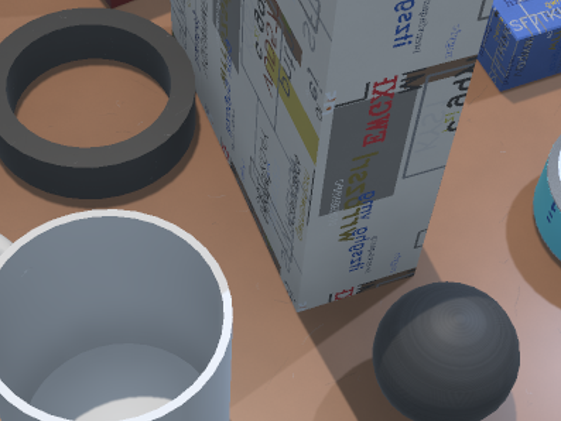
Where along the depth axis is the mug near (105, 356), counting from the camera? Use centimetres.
Roughly 47.5 cm.
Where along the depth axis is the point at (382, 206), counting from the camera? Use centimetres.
Roughly 45.0 cm.
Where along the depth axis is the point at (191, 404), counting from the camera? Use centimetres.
Roughly 36.7 cm.
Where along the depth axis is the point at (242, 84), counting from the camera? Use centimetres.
Roughly 47.7 cm.
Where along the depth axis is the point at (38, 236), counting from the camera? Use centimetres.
Roughly 39.7 cm.
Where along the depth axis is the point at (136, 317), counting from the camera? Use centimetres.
Roughly 46.0 cm.
